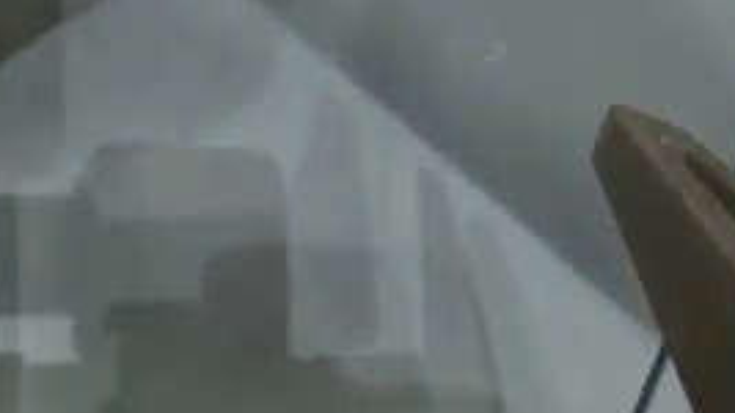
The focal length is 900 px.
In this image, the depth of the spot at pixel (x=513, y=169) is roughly 26.8cm.
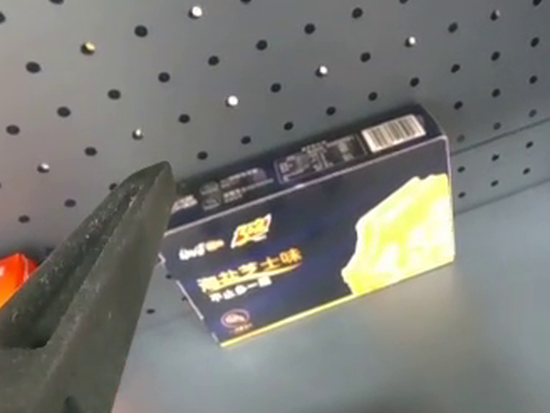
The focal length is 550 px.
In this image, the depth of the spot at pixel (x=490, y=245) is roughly 36.9cm.
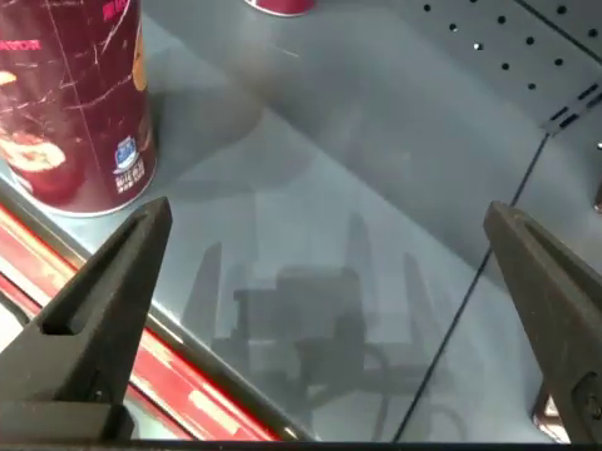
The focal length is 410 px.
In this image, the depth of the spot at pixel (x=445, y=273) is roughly 26.4cm.
